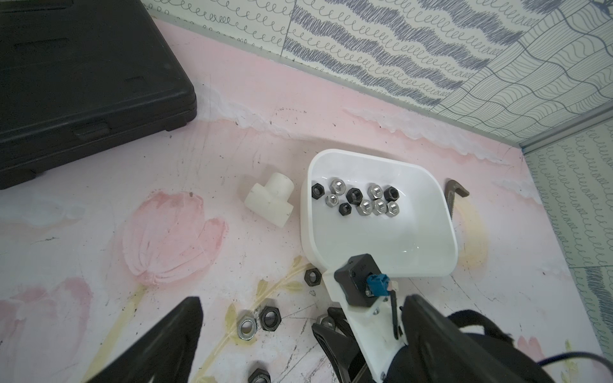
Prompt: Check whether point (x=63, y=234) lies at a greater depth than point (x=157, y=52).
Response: No.

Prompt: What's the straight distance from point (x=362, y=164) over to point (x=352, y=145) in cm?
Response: 8.1

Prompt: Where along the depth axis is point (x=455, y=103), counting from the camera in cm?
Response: 54.7

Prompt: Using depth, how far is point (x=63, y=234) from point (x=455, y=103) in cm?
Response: 76.0

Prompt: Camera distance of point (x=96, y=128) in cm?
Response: 23.6

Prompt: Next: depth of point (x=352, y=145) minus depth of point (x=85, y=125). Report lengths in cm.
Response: 20.8

